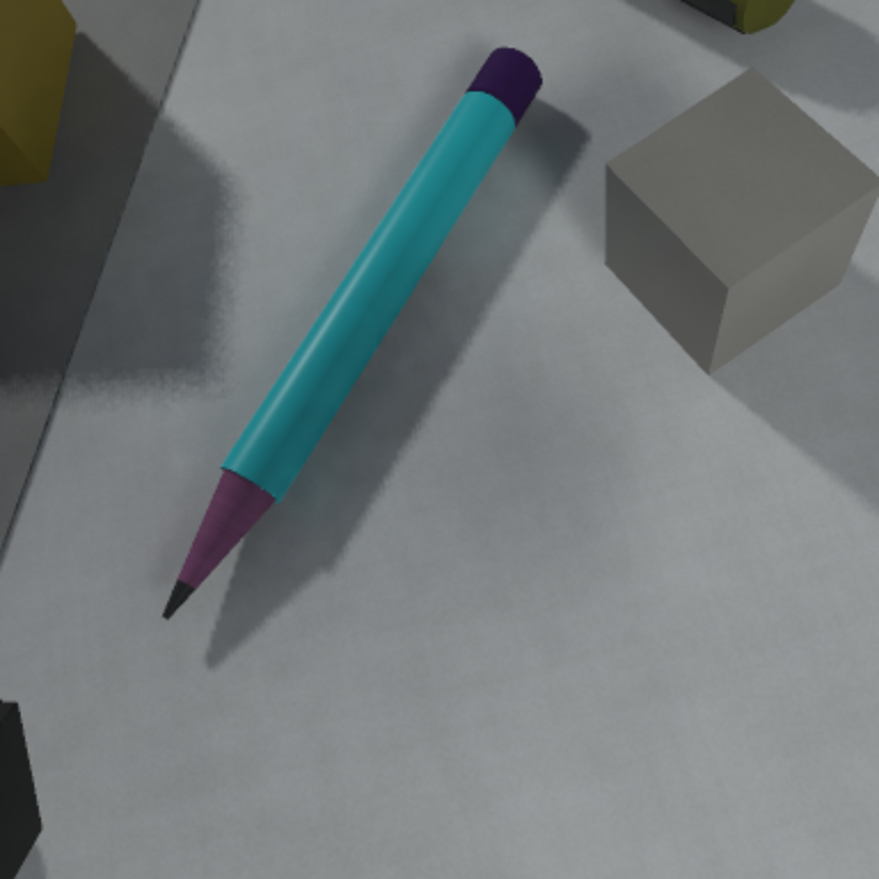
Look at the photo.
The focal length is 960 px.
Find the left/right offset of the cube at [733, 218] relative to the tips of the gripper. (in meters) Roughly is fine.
0.05m to the right.
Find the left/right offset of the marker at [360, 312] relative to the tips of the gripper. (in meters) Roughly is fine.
0.02m to the left.
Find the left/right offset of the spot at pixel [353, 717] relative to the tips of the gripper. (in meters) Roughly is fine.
0.02m to the left.
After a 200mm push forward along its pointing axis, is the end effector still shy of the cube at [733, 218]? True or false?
False.
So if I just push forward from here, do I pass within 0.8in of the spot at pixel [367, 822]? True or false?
False.
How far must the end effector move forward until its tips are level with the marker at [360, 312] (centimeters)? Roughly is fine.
10cm.
